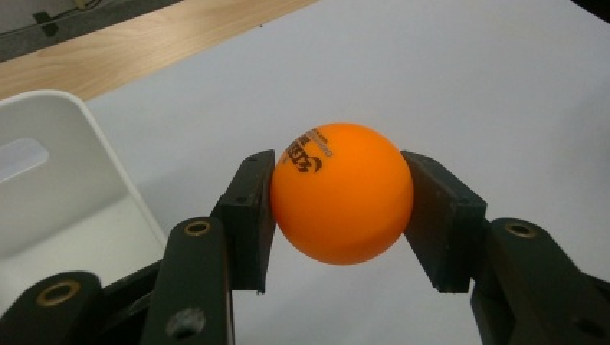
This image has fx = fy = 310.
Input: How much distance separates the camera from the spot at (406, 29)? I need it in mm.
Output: Estimated at 355 mm.
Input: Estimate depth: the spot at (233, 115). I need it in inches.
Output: It's 10.8 in away.
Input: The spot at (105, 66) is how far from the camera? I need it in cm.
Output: The depth is 30.9 cm.
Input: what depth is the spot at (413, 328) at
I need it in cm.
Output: 20.9 cm, roughly.
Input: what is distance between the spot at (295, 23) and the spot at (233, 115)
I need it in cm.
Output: The distance is about 13.9 cm.
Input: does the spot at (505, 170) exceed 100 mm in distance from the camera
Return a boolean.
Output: true
